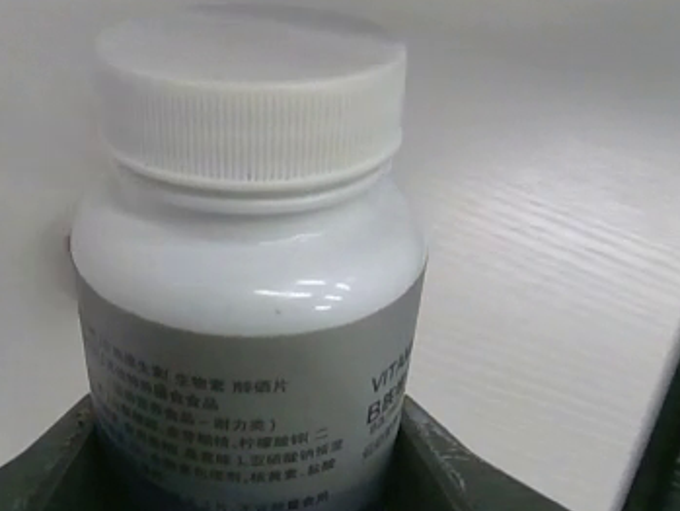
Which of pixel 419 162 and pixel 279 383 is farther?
pixel 419 162

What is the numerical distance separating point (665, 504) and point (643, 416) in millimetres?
40

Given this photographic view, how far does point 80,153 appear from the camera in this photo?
14.41 inches

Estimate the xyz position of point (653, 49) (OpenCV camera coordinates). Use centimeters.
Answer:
(14.5, -9.5, 38.0)

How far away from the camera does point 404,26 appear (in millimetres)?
378

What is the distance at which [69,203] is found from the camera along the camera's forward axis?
0.363 metres

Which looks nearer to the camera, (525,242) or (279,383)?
(279,383)

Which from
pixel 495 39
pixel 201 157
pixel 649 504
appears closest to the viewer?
pixel 201 157

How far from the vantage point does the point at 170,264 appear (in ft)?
0.304

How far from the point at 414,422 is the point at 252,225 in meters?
0.051

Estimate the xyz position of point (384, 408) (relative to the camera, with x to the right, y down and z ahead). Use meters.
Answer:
(0.006, 0.023, 0.112)

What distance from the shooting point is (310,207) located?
0.091 metres

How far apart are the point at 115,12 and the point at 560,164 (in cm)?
22.6

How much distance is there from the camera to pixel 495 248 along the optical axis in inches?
14.37

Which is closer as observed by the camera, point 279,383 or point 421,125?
point 279,383

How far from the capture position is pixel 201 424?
0.326ft

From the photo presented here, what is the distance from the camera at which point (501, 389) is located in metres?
0.356

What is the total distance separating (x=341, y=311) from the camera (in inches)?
3.72

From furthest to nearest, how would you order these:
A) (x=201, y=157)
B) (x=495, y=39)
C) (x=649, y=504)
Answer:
(x=495, y=39)
(x=649, y=504)
(x=201, y=157)

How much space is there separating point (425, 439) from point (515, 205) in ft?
0.872

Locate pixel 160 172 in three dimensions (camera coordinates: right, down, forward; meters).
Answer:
(-0.021, -0.010, 0.090)

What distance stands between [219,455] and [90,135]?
29.9cm

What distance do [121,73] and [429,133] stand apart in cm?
29.4
